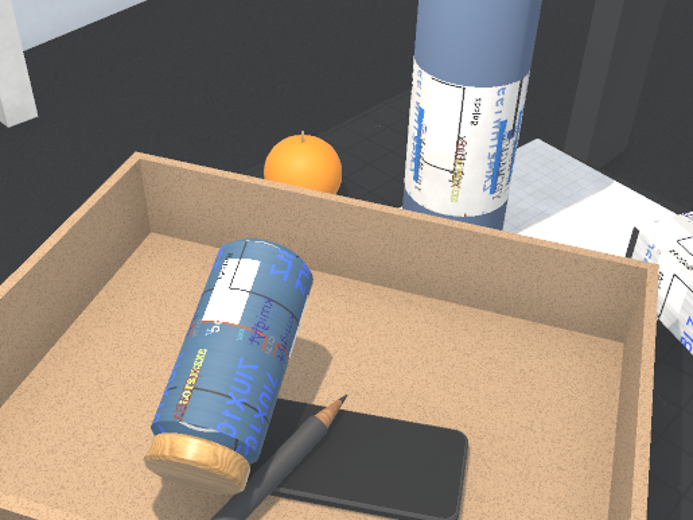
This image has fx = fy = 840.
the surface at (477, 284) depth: 621 millimeters
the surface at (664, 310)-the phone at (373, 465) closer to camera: The phone at (373, 465)
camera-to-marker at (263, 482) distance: 492 millimeters
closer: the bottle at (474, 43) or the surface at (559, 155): The bottle at (474, 43)
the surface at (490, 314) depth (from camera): 630 millimeters
